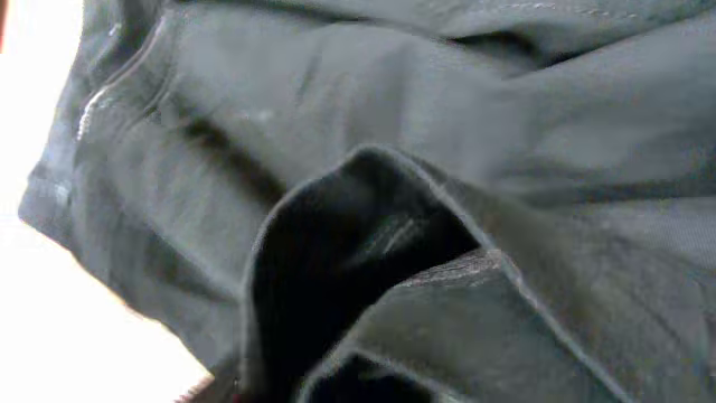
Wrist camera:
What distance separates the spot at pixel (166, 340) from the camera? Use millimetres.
approximately 218 millimetres
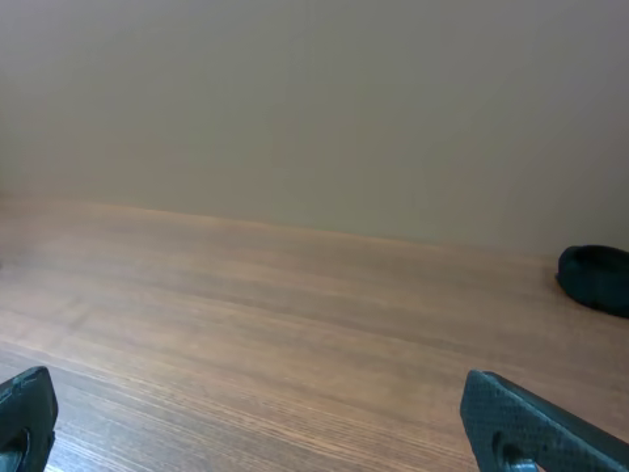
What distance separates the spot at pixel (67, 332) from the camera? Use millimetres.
approximately 416 millimetres
